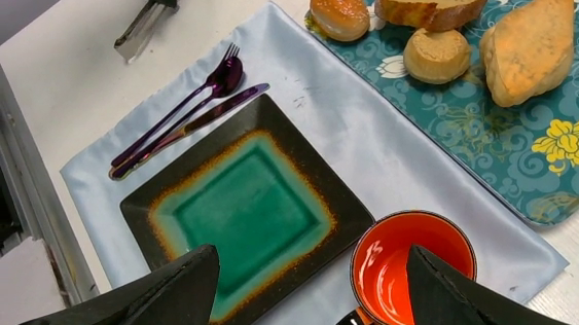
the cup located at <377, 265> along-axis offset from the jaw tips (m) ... 0.097
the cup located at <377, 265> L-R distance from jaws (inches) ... 1.8 to the right
